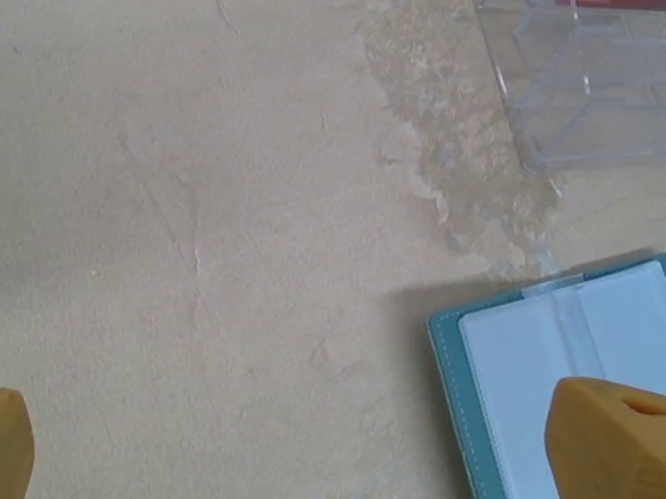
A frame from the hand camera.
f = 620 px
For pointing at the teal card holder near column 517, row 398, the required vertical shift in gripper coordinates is down.
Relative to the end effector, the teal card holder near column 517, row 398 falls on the right.
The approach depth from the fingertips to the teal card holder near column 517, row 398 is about 0.12 meters.
